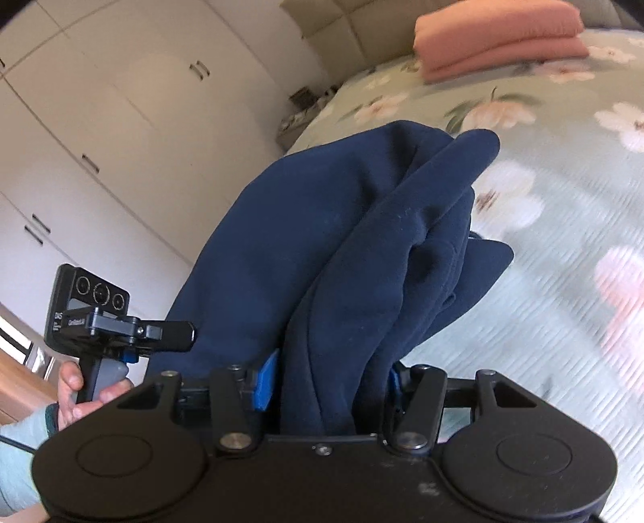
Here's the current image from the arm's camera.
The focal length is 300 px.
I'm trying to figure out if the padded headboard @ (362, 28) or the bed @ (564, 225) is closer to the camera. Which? The bed
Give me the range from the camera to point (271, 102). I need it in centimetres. 178.3 centimetres
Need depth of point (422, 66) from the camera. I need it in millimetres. 674 millimetres
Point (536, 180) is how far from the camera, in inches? 11.9 inches
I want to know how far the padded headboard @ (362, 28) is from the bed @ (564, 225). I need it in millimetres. 1316 millimetres
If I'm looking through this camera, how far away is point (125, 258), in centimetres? 126.8 centimetres
